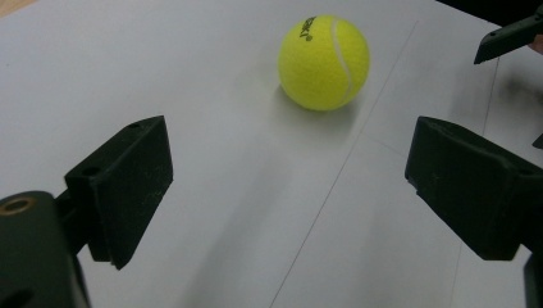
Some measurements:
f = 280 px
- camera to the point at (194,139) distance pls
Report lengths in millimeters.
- Around 195 millimeters.
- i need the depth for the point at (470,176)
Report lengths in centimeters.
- Around 7 centimeters.
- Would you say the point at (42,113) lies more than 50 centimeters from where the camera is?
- No
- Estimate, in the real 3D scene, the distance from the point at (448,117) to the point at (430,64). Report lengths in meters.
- Around 0.07 meters, point to point.
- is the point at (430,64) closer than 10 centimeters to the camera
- No
